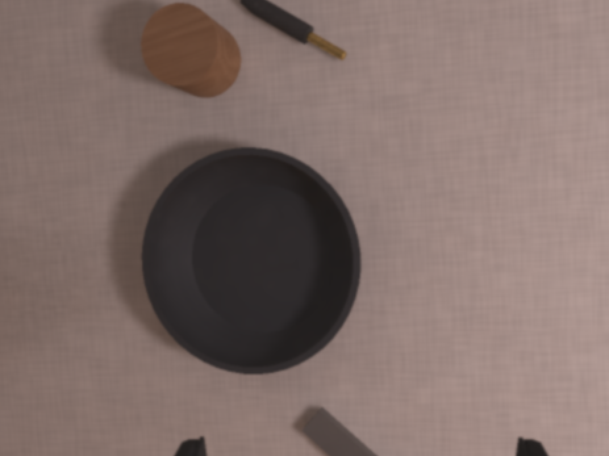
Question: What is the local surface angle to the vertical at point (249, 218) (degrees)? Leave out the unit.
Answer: 90

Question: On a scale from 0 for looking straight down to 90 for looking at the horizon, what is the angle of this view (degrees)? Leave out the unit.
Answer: 14

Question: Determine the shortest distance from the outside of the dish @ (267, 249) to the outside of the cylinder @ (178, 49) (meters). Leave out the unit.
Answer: 0.028

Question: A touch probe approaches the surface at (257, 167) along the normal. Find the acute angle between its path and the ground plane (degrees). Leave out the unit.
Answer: 35

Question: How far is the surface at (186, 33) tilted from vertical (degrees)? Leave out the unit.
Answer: 90

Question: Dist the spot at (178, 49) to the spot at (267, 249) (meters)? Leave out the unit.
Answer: 0.088

